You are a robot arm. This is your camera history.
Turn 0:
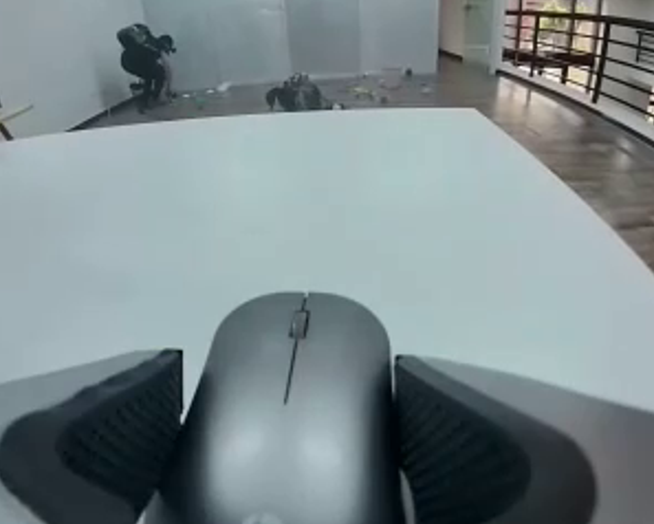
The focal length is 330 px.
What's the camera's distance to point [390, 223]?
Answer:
About 0.205 meters.
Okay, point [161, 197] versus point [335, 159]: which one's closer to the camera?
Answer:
Point [161, 197].
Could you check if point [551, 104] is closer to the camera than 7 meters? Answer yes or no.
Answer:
Yes.
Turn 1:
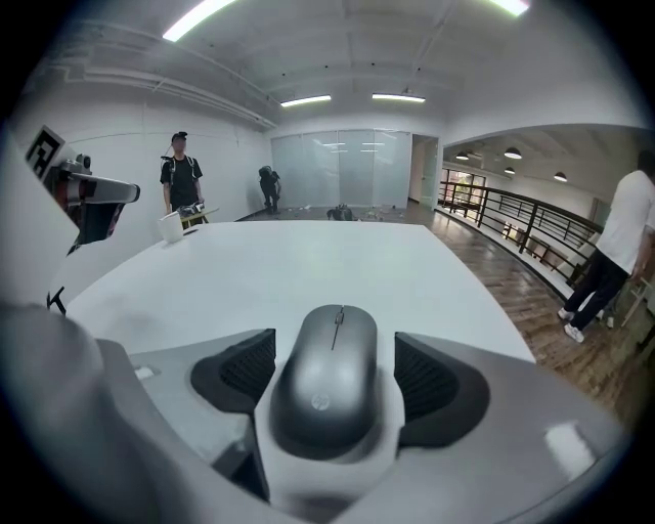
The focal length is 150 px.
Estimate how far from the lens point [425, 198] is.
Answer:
About 4.527 meters.
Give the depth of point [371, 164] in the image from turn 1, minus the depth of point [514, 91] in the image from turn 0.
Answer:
0.620 meters.
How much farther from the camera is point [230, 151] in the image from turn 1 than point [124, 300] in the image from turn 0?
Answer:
2.597 meters.
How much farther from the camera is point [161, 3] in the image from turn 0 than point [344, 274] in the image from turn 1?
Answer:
3.193 meters.
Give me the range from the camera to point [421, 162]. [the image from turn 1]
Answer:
About 4.366 meters.
